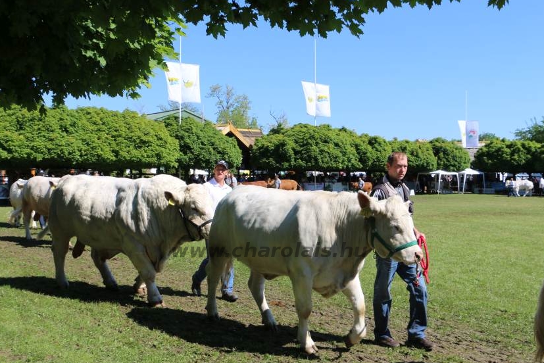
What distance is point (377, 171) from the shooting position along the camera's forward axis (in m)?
58.5

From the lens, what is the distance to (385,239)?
5.30 m

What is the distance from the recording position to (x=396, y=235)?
5.24 metres

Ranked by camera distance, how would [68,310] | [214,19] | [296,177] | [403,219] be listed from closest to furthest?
1. [214,19]
2. [403,219]
3. [68,310]
4. [296,177]

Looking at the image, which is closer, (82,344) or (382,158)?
(82,344)

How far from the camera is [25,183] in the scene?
53.4 ft

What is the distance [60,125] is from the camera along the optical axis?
1257 inches

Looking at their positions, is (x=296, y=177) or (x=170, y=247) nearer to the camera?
(x=170, y=247)

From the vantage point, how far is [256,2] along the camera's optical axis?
12.7 feet

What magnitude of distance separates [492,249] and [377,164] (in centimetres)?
3948

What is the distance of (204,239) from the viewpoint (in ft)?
24.5

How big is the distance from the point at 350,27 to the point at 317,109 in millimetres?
45415

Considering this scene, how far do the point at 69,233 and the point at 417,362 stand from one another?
241 inches

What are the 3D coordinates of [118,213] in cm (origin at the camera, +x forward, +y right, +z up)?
(781, -244, -51)

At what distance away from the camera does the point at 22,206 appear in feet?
47.9

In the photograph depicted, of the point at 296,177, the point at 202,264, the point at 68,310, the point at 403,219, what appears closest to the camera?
the point at 403,219

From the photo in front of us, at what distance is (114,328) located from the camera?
6.38 meters

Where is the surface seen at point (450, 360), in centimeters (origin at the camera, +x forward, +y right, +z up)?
(547, 198, -199)

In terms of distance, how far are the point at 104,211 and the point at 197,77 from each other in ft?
110

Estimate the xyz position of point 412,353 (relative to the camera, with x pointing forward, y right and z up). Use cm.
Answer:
(568, 161, -198)

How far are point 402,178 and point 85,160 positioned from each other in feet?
98.2

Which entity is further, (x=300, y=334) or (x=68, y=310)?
(x=68, y=310)

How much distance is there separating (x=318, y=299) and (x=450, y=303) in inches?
84.5
